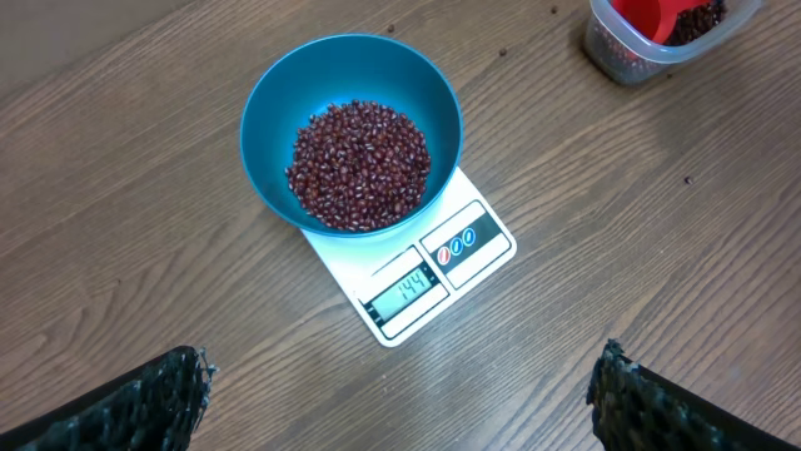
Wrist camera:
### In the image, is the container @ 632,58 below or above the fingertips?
Above.

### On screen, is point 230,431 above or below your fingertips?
Below.

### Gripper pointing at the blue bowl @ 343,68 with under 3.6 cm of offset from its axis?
No.

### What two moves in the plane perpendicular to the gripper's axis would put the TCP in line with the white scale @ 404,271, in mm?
Right 3 mm and down 121 mm.

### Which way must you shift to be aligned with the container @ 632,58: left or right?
Right.

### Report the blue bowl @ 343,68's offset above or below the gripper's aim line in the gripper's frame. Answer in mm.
Up 41 mm.

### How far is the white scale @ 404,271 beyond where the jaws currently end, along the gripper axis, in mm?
235 mm.

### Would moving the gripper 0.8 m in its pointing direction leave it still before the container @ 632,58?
No.

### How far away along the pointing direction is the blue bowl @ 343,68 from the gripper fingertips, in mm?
302 mm.

